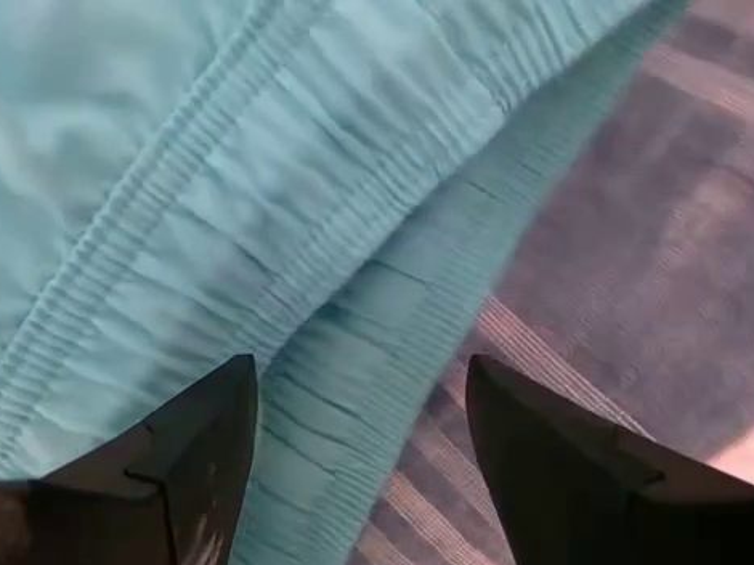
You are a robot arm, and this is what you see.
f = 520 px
[INFO] jaw alignment to the turquoise garment @ (x=133, y=190): 4.7 cm left, then 3.8 cm up
[INFO] forward gap from fingertips along the gripper's axis to the turquoise garment @ (x=133, y=190): 1.2 cm
